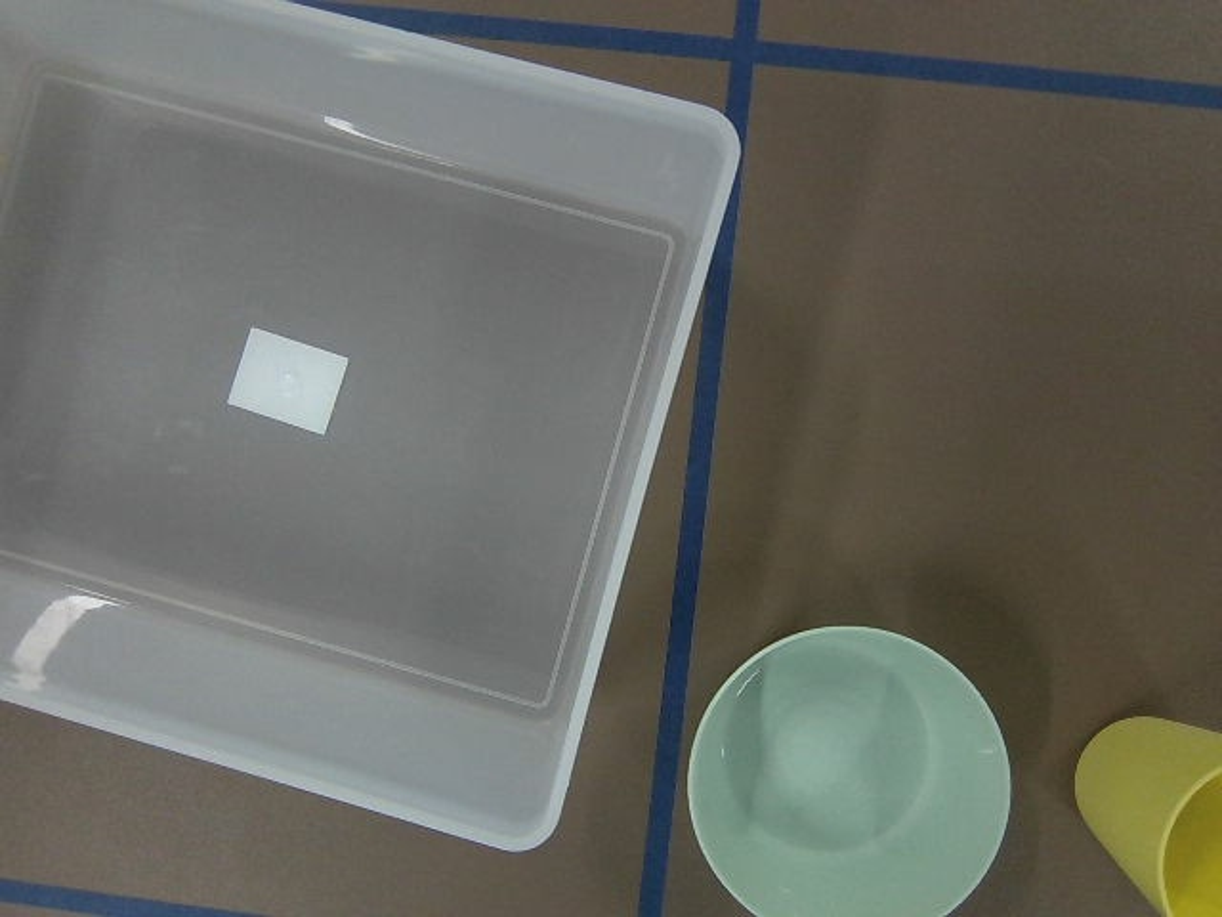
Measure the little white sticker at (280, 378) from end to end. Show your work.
Physical span ≈ 4.5 cm
Edges: (238, 364), (336, 397)
Span in pixels = √((336 − 238)² + (397 − 364)²) = 103 px
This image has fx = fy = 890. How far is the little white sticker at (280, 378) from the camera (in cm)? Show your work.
Distance = focal length × physical span ÷ span in pixels = 890 × 4.5 ÷ 103 = 38.9 cm
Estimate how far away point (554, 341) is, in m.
0.379
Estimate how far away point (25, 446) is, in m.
0.389
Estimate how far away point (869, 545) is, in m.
0.375
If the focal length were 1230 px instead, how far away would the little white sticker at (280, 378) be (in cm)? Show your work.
Distance = focal length × physical span ÷ span in pixels = 1230 × 4.5 ÷ 103 = 53.7 cm
